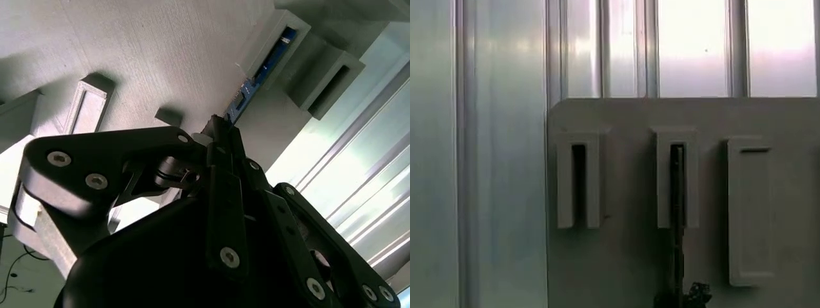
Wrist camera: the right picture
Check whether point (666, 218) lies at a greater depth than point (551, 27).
nope
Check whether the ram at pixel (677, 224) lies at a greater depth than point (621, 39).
nope
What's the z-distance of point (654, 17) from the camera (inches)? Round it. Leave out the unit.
7
